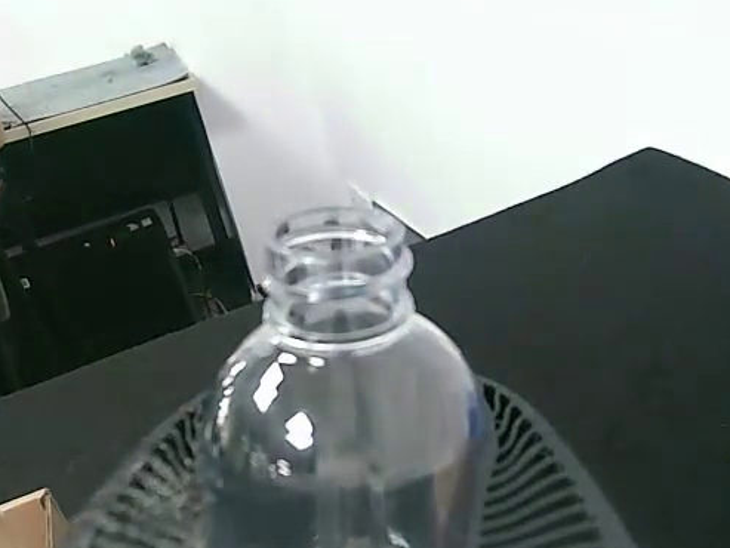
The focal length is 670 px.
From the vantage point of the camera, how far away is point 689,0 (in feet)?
1.717

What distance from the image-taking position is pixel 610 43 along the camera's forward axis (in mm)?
619

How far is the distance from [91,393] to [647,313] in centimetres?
33.6

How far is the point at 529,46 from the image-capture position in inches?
28.75

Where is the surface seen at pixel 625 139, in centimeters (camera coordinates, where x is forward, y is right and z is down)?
(64.8, 25.4, -13.1)

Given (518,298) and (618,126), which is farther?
(618,126)

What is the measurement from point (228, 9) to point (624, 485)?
1511mm

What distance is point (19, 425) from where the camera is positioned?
0.413 metres

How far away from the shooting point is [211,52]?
5.335 ft

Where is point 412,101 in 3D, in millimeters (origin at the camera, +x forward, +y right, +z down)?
(1053, 75, -272)

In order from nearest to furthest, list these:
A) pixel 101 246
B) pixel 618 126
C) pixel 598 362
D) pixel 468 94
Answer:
pixel 598 362 < pixel 618 126 < pixel 468 94 < pixel 101 246

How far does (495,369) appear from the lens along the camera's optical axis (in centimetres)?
36.0

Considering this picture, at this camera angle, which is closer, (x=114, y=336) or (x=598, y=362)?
(x=598, y=362)

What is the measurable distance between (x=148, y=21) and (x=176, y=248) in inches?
23.87

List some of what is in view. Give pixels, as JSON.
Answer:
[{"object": "open bottle", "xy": [347, 365]}]

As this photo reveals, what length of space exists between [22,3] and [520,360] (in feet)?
5.907

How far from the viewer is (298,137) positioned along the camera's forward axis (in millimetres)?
1731

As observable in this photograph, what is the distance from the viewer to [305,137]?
171.2 centimetres
